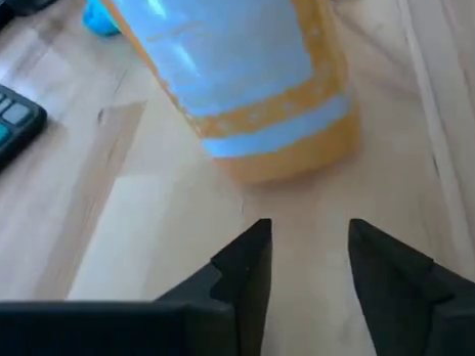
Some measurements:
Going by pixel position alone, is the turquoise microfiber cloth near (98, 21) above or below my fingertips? above
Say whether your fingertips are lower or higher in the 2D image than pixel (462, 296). higher
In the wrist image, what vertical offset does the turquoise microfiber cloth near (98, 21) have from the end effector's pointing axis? up 9 centimetres
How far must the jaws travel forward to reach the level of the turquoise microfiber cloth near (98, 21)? 27 centimetres
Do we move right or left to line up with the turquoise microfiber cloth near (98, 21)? left
